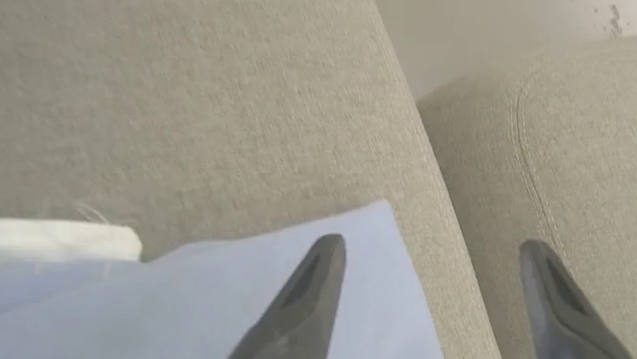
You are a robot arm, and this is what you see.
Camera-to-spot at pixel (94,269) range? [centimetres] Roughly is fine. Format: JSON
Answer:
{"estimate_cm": 18}
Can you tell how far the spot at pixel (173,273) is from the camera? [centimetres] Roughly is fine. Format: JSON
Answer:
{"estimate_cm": 19}
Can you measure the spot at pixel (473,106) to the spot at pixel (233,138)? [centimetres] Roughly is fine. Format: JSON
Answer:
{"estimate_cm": 18}
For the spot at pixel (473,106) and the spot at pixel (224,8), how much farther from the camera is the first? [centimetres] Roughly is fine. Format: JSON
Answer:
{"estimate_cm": 7}
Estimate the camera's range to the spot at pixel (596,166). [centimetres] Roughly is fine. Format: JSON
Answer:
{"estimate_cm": 29}
